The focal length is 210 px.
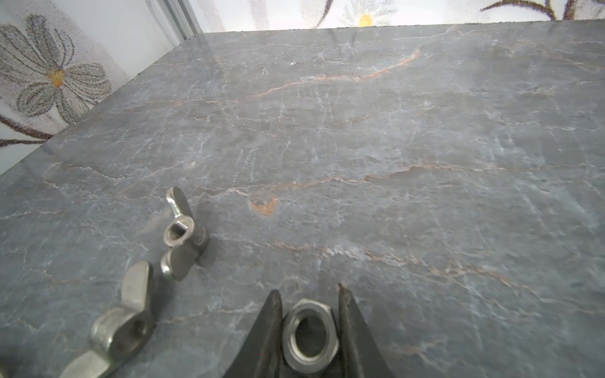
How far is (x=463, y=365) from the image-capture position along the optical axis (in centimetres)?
8.4

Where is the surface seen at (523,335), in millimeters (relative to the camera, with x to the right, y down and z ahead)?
(86, 59, 86)

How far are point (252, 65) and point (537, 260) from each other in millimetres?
301

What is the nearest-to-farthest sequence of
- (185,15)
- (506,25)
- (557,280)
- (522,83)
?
(557,280) < (522,83) < (506,25) < (185,15)

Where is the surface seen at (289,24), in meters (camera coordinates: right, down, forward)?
(-0.033, -0.234, 0.339)

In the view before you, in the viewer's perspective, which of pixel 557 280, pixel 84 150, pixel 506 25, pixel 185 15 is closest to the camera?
pixel 557 280

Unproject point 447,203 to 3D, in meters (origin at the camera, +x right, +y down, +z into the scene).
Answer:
(0.079, 0.012, 0.124)

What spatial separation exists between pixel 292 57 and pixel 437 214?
0.774 ft

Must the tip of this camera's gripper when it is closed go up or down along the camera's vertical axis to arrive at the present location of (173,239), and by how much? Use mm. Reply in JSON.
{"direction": "up", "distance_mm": 20}

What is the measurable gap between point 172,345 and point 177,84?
26.8cm

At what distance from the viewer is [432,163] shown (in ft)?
0.464

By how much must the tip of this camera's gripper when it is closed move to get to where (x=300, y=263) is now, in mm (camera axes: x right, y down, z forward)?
(-4, -9, 22)

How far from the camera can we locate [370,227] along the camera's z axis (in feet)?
0.401

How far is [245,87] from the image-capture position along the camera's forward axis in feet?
0.782

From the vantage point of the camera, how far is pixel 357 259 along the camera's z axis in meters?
0.113

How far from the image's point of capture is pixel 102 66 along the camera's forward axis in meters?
0.301

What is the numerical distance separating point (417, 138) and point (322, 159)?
70 mm

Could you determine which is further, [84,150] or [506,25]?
[506,25]

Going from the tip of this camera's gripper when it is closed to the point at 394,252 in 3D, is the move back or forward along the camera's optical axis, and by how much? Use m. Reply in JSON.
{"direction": "forward", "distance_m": 0.018}

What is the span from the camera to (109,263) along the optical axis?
0.134 metres

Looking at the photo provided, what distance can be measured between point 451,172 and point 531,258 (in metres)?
0.055

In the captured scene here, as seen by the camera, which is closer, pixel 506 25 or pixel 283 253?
pixel 283 253

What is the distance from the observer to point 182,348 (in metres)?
0.101

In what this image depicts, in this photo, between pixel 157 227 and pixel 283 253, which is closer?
pixel 283 253

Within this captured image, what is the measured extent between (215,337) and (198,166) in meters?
0.118

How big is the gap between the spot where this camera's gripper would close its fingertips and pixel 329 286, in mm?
17

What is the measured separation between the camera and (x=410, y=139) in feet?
0.515
